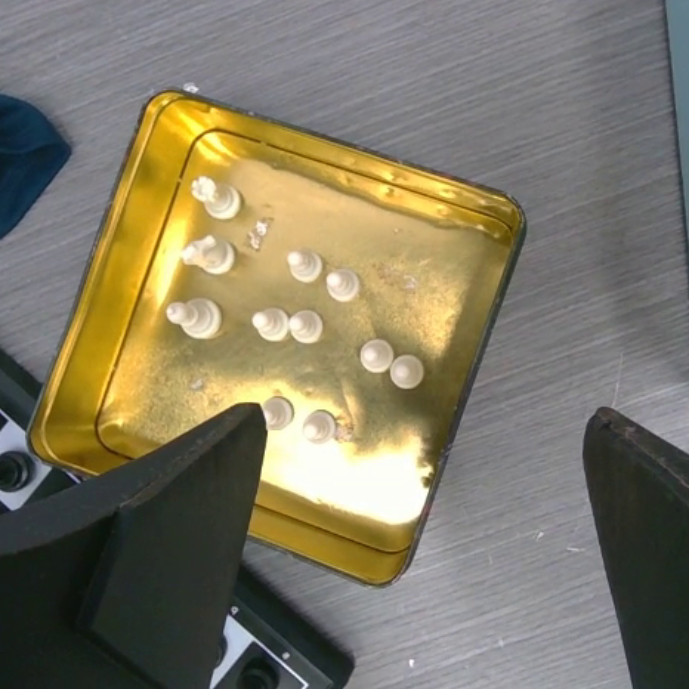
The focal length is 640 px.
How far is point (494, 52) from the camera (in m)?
0.316
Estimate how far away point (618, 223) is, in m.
0.309
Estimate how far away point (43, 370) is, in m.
0.324
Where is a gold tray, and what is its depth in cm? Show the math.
Location: (401, 223)
Opposite edges: (88, 266), (465, 399)
Size in the image = √((465 - 88)² + (399 - 266)²) = 400 px
True size ≈ 17.6 cm
Depth = focal length · true size / size in the image = 640 · 17.6 / 400 = 28.2 cm
